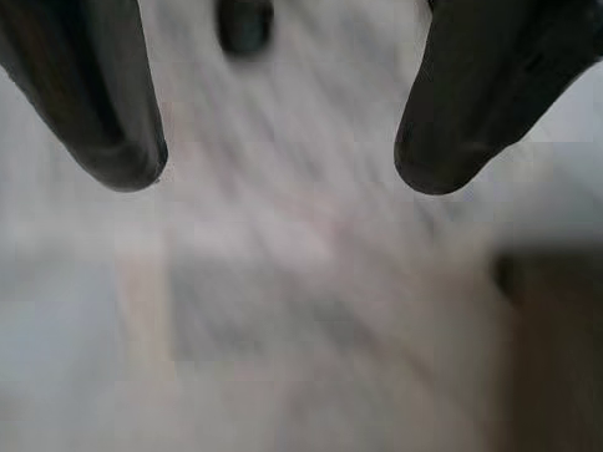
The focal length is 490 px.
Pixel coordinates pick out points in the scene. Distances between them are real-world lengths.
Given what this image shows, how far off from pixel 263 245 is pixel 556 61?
58.6 cm

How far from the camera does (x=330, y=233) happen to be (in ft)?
2.151

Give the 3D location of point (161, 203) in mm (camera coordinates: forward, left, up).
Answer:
(613, 177, 28)

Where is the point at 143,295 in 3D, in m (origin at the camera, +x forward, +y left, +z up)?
(0.624, 0.201, -0.089)

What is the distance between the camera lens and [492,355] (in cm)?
82.6

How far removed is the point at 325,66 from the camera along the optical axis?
62.3cm

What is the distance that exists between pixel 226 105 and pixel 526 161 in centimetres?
43.1

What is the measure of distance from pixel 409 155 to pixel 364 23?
0.581 metres

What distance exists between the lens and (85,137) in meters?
0.071

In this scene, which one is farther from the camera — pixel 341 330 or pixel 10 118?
pixel 341 330

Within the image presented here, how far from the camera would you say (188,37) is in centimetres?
59.1

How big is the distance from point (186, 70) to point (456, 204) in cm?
40.4

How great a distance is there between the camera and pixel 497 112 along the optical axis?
71 mm

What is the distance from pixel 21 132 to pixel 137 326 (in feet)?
0.919

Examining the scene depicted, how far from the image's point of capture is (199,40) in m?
0.594

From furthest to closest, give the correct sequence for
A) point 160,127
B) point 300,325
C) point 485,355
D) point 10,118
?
1. point 485,355
2. point 300,325
3. point 10,118
4. point 160,127

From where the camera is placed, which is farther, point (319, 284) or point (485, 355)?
point (485, 355)

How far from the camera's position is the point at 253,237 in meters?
0.638

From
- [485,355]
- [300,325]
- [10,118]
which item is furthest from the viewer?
[485,355]

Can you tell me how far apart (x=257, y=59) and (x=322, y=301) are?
1.077 feet

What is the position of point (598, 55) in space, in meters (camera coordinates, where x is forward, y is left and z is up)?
(0.061, -0.037, 0.021)

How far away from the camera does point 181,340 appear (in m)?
0.641

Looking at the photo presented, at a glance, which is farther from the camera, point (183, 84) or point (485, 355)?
point (485, 355)
